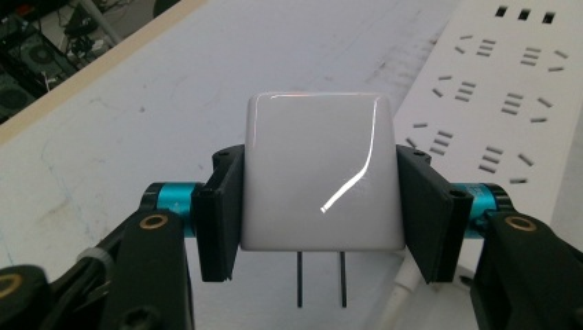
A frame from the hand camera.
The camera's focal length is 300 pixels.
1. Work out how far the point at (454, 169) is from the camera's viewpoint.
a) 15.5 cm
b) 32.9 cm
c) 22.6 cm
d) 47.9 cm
a
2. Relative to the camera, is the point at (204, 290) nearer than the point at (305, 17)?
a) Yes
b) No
a
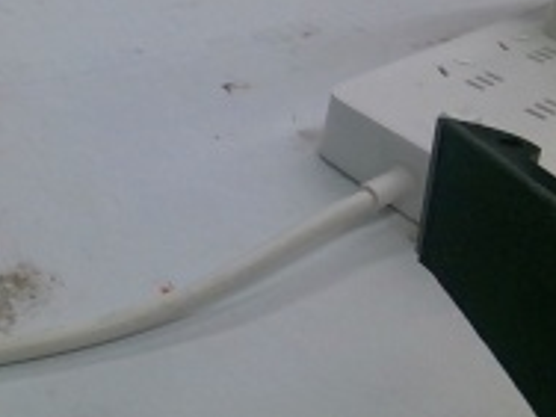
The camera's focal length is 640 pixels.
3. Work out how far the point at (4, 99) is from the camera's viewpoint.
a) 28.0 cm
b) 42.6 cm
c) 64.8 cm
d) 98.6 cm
a
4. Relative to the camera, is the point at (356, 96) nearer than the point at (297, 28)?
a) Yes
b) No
a
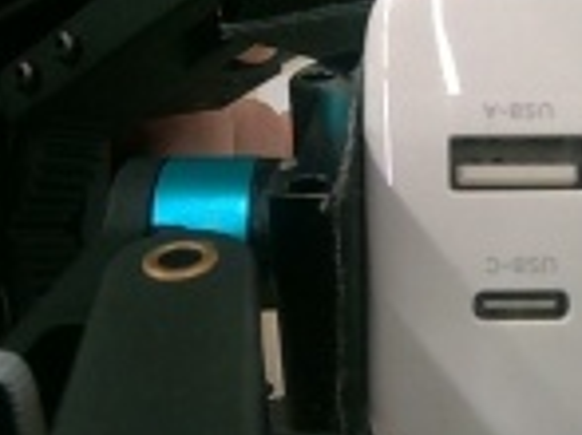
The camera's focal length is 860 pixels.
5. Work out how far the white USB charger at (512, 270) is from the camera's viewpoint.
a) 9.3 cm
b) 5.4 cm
a
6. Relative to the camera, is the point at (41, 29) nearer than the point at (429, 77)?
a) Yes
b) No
b
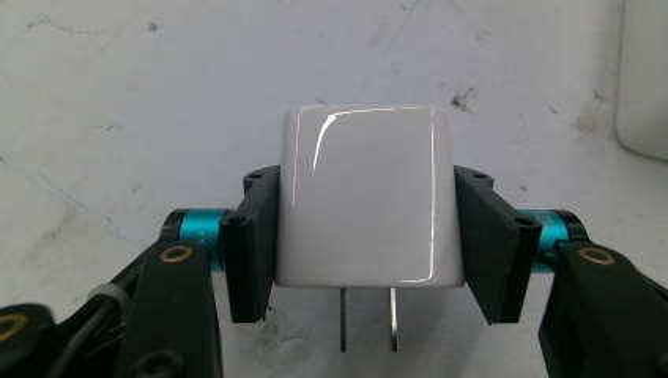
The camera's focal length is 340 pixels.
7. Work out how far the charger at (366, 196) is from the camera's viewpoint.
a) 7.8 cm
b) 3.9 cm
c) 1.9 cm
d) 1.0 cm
a
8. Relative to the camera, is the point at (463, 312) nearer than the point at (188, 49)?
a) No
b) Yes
b
